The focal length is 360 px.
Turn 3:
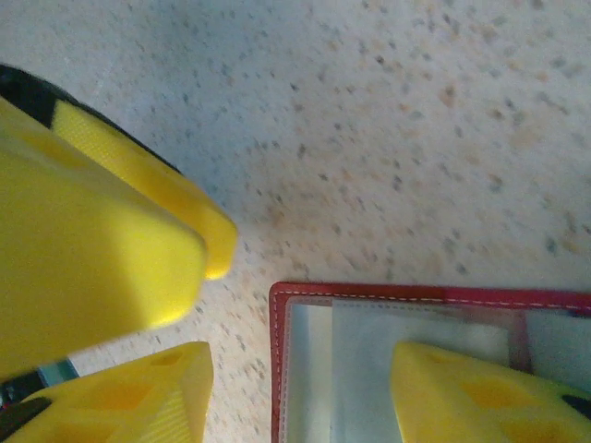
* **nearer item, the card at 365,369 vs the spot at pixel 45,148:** The spot at pixel 45,148.
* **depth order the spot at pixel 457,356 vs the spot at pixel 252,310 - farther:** The spot at pixel 252,310.
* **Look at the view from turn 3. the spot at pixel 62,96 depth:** 100 millimeters.
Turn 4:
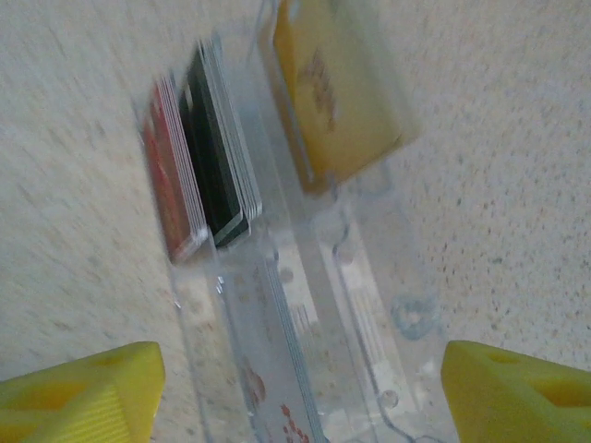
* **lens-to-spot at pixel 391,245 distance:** 235 millimeters.
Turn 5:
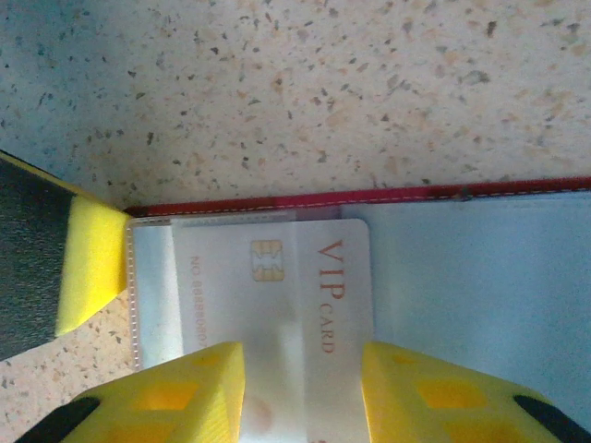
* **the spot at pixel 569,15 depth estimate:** 85 millimeters.
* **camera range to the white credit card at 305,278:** 98 millimeters.
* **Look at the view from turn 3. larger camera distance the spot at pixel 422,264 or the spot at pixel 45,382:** The spot at pixel 45,382.
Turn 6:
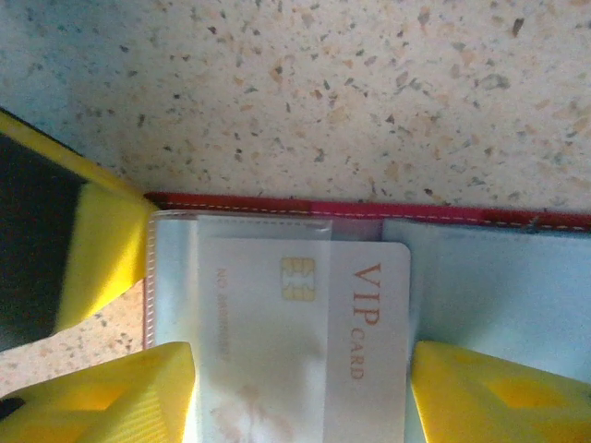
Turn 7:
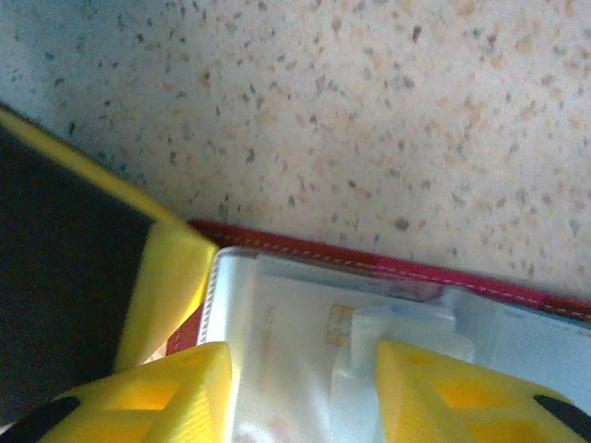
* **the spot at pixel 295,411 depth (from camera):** 106 millimeters.
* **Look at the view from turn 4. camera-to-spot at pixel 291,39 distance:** 158 millimeters.
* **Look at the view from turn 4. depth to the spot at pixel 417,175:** 250 millimeters.
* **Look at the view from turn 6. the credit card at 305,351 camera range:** 95 millimeters.
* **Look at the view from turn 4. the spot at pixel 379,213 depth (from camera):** 239 millimeters.
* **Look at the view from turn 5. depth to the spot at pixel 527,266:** 90 millimeters.
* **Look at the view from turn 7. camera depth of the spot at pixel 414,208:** 97 millimeters.
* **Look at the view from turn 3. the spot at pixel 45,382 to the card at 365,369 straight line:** 295 millimeters.
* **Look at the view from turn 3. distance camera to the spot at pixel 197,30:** 155 millimeters.
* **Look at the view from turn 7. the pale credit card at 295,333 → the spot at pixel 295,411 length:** 24 millimeters.
